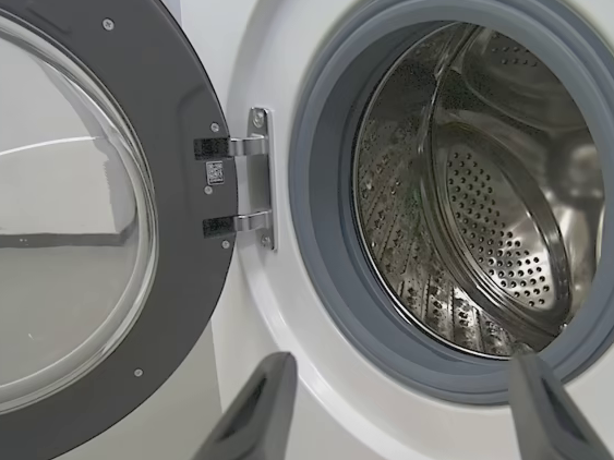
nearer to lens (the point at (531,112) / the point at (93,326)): the point at (93,326)
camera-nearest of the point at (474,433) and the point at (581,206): the point at (474,433)
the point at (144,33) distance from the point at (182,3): 4.5 inches
